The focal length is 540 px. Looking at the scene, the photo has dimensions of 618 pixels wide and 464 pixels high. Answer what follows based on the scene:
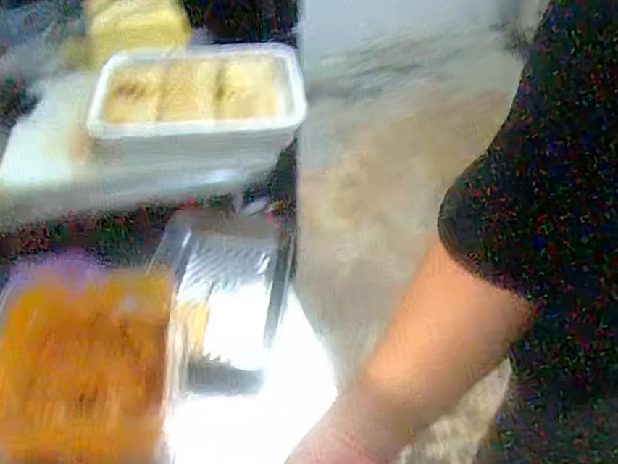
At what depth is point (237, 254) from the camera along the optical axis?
0.792 meters

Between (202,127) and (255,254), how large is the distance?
20.3 centimetres

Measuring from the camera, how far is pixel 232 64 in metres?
0.798

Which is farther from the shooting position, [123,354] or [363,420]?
[123,354]

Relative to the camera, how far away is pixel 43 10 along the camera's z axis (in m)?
0.860

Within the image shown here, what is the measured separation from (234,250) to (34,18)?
20.81 inches

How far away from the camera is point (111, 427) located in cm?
56.6

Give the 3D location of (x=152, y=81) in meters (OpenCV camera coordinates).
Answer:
(-0.226, -0.217, 0.767)

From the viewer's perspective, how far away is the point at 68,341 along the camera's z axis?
55.9 cm

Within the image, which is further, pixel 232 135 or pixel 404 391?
pixel 232 135

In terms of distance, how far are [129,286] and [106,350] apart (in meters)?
0.073

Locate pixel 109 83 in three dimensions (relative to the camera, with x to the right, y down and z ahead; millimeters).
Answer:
(-282, -210, 748)

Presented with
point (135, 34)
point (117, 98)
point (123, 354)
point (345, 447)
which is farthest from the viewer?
point (135, 34)

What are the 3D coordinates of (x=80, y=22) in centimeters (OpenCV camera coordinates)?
(-38.8, -35.5, 89.4)

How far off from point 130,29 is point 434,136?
52.7 cm

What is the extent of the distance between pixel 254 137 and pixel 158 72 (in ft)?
0.621

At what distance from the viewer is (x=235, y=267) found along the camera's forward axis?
0.793 meters

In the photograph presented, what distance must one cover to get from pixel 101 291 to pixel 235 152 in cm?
26.2

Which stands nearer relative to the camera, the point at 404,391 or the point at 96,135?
the point at 404,391

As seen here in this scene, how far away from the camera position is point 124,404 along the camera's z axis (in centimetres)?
57.7

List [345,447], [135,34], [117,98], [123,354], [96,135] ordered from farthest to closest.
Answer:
[135,34] → [117,98] → [96,135] → [123,354] → [345,447]

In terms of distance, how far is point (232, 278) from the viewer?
79.1 centimetres

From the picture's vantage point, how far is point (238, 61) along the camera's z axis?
2.629 feet
